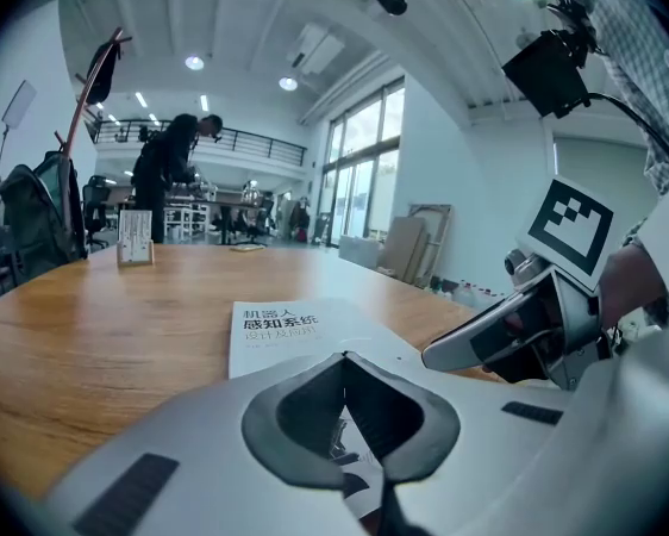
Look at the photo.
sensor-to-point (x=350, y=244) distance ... 3.19 m
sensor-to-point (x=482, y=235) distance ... 1.81 m
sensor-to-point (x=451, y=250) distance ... 2.13 m
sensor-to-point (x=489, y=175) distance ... 1.66 m
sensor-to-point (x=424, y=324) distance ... 0.27 m
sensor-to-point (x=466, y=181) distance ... 1.92 m
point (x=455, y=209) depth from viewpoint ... 2.07 m
